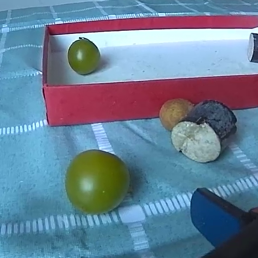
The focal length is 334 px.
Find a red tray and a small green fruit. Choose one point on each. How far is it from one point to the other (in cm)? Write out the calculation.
Red tray: at (136, 99), depth ≈ 24.5 cm
Small green fruit: at (84, 55), depth ≈ 32.0 cm
Difference in the image plane ≈ 5.8 cm
Depth difference = 32.0 - 24.5 = 7.5 cm
Straight-line distance = √(difference in the image plane² + depth difference²) = √(5.8² + 7.5²) = 9.5 cm
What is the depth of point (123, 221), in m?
0.17
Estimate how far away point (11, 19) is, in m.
0.60
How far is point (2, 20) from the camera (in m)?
0.60
